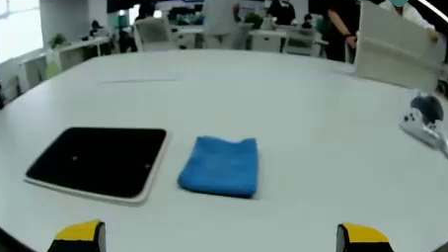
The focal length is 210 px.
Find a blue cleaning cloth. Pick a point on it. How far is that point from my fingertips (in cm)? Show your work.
Where the fingertips would meet: at (228, 217), depth ≈ 12.8 cm
Blue cleaning cloth: at (222, 167), depth ≈ 26.6 cm
Forward = object depth - fingertip depth = 26.6 - 12.8 = 13.8 cm
Right of the fingertips ≈ 0.4 cm
Down from the fingertips ≈ -1.0 cm
Straight-line distance = √(forward² + right² + down²) = √(13.8² + 0.4² + (-1.0)²) = 13.8 cm
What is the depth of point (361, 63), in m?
0.744
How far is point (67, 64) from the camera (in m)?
3.218
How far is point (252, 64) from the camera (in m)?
0.819
